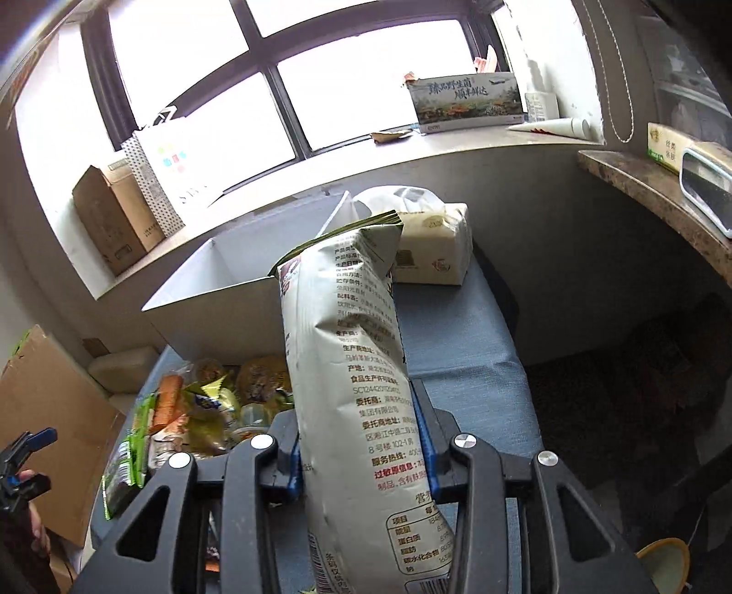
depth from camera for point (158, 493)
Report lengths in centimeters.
4.8
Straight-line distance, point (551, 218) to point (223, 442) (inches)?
23.5
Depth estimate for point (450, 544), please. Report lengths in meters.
0.059
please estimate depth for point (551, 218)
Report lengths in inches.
16.4
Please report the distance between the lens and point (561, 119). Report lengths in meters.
0.352
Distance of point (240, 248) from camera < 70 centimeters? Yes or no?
Yes
